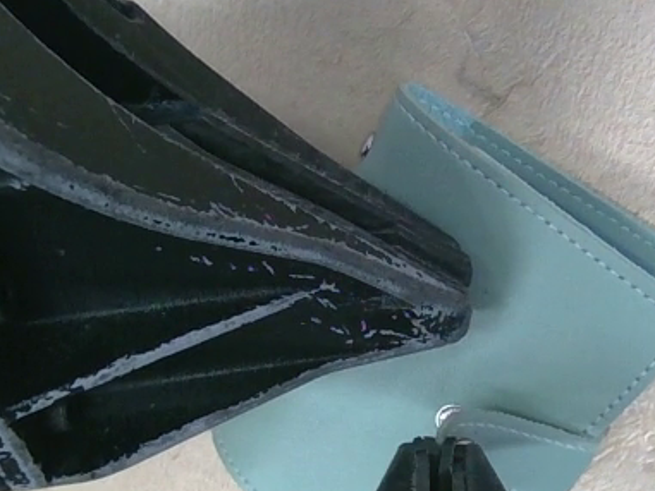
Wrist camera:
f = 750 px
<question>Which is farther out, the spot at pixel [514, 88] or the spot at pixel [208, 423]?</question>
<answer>The spot at pixel [514, 88]</answer>
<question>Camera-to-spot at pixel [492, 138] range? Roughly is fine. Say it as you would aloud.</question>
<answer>Sixteen centimetres</answer>
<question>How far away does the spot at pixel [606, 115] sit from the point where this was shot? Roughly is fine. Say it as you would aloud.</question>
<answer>Fifteen centimetres</answer>
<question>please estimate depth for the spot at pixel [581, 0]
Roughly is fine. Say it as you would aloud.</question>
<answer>Fifteen centimetres</answer>
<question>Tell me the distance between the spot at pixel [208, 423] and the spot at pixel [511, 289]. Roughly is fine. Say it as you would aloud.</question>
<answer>Seven centimetres</answer>
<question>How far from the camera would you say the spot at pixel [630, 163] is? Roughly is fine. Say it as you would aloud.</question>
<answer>Fifteen centimetres</answer>
